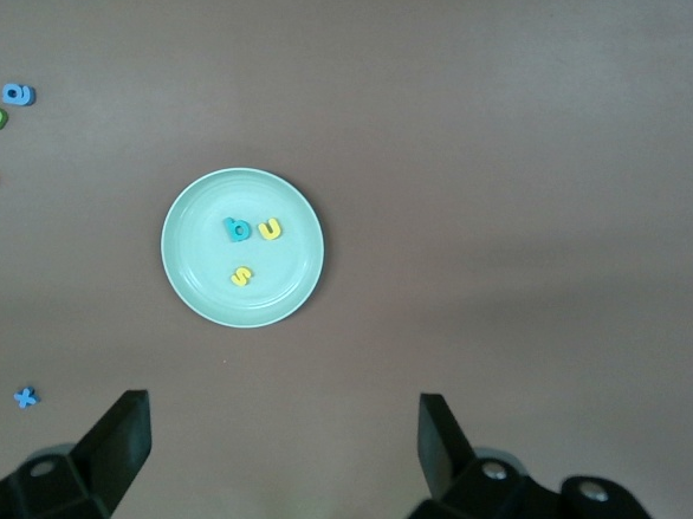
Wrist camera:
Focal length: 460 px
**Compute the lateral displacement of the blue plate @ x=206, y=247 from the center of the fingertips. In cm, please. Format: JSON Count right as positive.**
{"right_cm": -12.6}

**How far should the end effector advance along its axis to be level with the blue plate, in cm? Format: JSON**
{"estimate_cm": 41.6}

